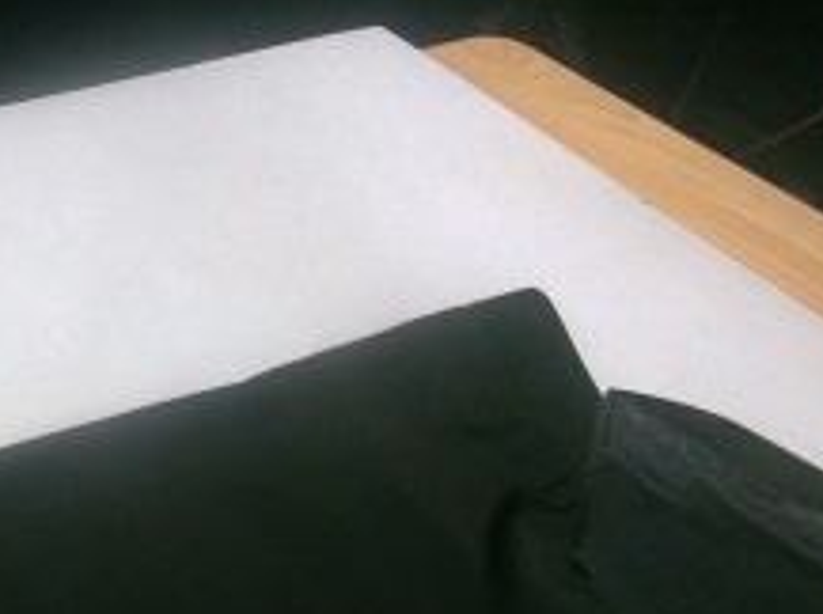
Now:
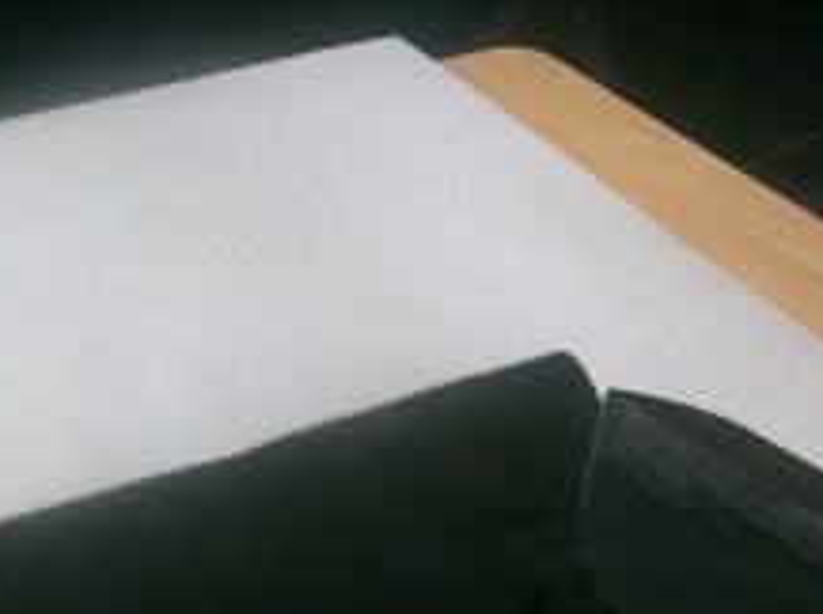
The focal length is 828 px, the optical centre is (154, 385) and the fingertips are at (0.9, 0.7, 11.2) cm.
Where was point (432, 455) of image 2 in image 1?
[414, 377]
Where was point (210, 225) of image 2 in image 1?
[210, 190]
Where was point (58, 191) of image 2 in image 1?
[69, 164]
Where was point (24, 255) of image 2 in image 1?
[39, 219]
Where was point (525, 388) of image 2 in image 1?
[498, 320]
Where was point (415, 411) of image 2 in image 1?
[397, 341]
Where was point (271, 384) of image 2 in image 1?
[266, 323]
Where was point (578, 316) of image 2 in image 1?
[548, 263]
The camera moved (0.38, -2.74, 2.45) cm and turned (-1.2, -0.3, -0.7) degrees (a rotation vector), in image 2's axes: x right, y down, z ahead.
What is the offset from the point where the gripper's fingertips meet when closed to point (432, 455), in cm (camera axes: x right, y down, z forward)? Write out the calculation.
Match in image 1: (414, 377)
Lens distortion: small
Corrected for the turn = (414, 377) rotated by (1.2, 0.3, 0.7) degrees = (419, 363)
Shift in y = 363 − 455 = -92 px
Pixels from centre = 363 − 385 = -22 px
Depth = (focal length × move down − pixels from centre × move ahead) ÷ shift = (828 × (-2.74) − (-22) × 2.45) ÷ (-92) = (-2268.72 − (-53.9)) ÷ (-92) = -2214.82 ÷ (-92) = 24.1 cm
Right of the camera = (x − centre x) × depth ÷ focal length = (432 − 154) × 24.1 ÷ 828 = 8.1 cm
Down from the camera = (y − centre y) × depth ÷ focal length = (455 − 385) × 24.1 ÷ 828 = 2.0 cm
Offset = (right, down, depth) − fingertips = (8.1, 2.0, 24.1) − (0.9, 0.7, 11.2) = (7.2, 1.3, 12.9) cm
Is that point where the fingertips would close? no
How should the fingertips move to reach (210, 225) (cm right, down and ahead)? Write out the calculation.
Match in image 1: (210, 190)
Lens distortion: small
Corrected for the turn = (210, 190) rotated by (1.2, 0.3, 0.7) degrees = (217, 172)
Shift in y = 172 − 225 = -53 px
Pixels from centre = 172 − 385 = -213 px
Depth = (focal length × move down − pixels from centre × move ahead) ÷ shift = (828 × (-2.74) − (-213) × 2.45) ÷ (-53) = (-2268.72 − (-521.85)) ÷ (-53) = -1746.87 ÷ (-53) = 33.0 cm
Right of the camera = (x − centre x) × depth ÷ focal length = (210 − 154) × 33.0 ÷ 828 = 2.2 cm
Down from the camera = (y − centre y) × depth ÷ focal length = (225 − 385) × 33.0 ÷ 828 = -6.4 cm
Offset = (right, down, depth) − fingertips = (2.2, -6.4, 33.0) − (0.9, 0.7, 11.2) = (1.3, -7.1, 21.8) cm
Is that point where the fingertips would close? no
